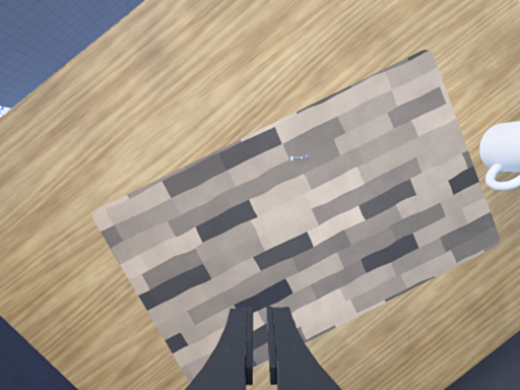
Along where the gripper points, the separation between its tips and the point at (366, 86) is 0.322 metres.
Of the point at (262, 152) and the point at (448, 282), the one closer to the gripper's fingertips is the point at (262, 152).
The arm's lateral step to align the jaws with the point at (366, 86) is 0.144 metres right.
